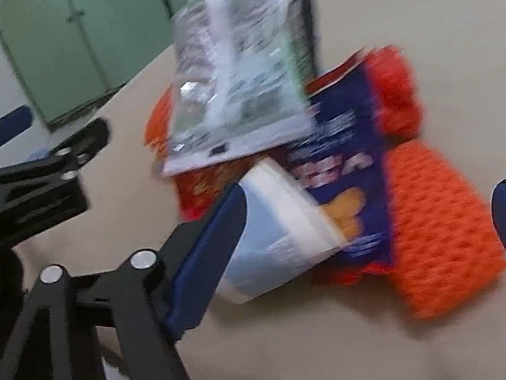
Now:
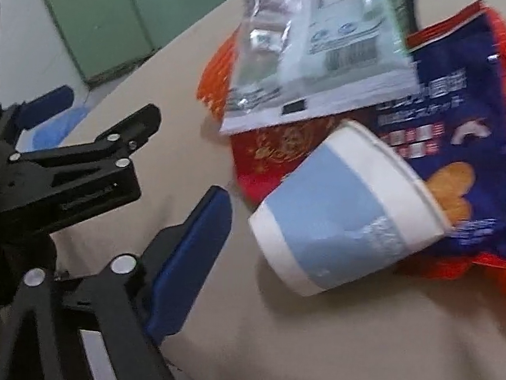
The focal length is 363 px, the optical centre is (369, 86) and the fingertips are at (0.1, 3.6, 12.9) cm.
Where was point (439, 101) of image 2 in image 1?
[336, 137]
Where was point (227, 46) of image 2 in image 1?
[166, 97]
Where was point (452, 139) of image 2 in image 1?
[344, 169]
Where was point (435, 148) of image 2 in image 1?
[334, 177]
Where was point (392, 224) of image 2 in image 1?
[292, 241]
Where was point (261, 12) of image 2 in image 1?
[190, 68]
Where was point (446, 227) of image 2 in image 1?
[341, 242]
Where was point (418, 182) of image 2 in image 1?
[317, 207]
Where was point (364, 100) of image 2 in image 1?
[274, 141]
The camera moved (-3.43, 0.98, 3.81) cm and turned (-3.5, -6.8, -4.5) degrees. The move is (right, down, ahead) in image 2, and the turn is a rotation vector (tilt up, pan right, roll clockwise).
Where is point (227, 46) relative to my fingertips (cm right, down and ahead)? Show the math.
Match in image 1: (166, 97)
Lens distortion: too large to triangulate
Depth ~ 28.2 cm
Right of the camera ~ -11.7 cm
Down from the camera ~ -3.3 cm
From the fingertips = (right, down, depth) - fingertips = (-11.7, -3.3, 28.2) - (0.1, 3.6, 12.9) = (-11.8, -6.9, 15.3) cm
Is that point where the fingertips would close? no
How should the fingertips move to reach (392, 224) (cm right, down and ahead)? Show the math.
Match in image 1: (292, 241)
Lens distortion: too large to triangulate
Depth ~ 14.6 cm
Right of the camera ~ 1.0 cm
Down from the camera ~ 5.8 cm
From the fingertips = (right, down, depth) - fingertips = (1.0, 5.8, 14.6) - (0.1, 3.6, 12.9) = (0.9, 2.2, 1.7) cm
Is that point where the fingertips would close? no
